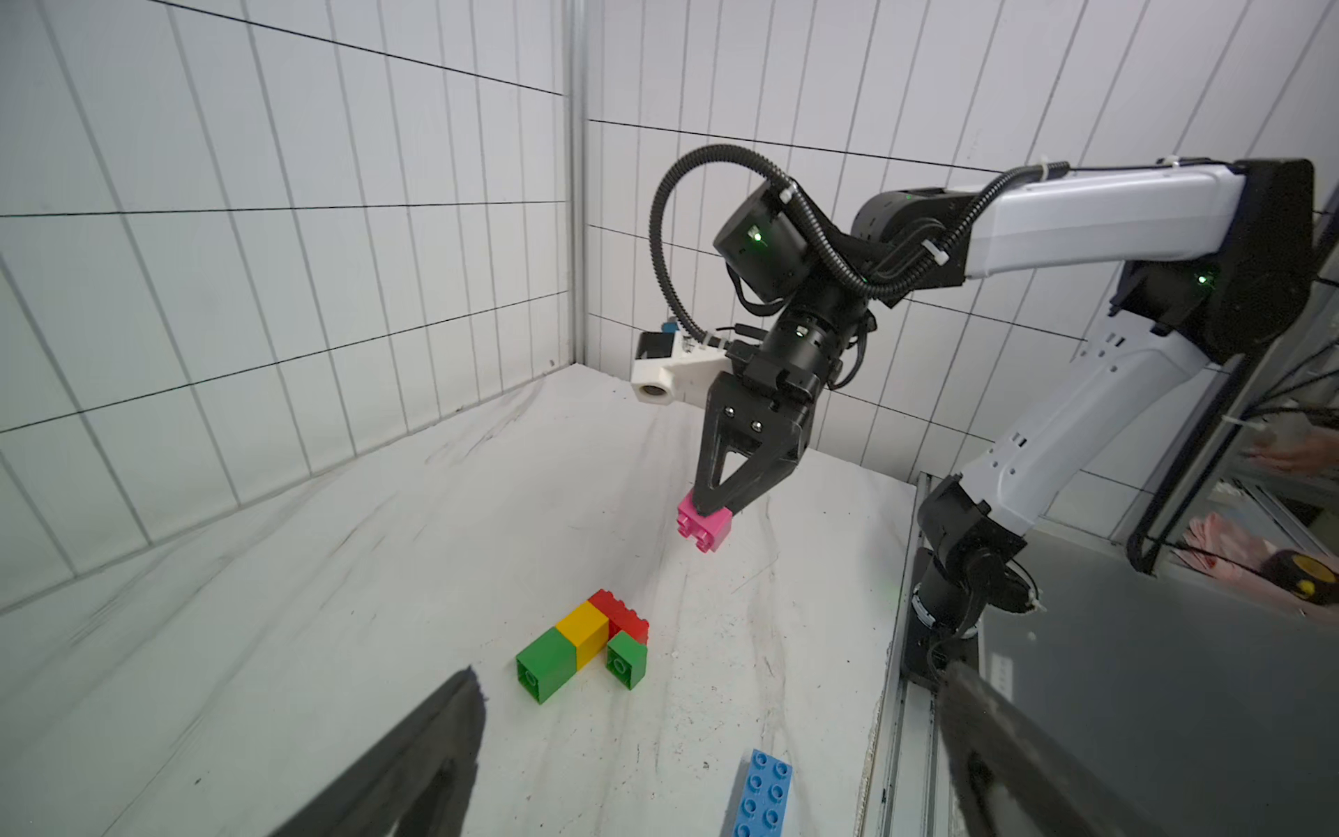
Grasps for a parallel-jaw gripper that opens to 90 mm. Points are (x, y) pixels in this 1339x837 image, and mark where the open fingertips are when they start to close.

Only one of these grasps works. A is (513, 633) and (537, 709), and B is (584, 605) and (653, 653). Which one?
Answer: B

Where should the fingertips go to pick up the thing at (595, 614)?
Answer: [[525, 640], [578, 697]]

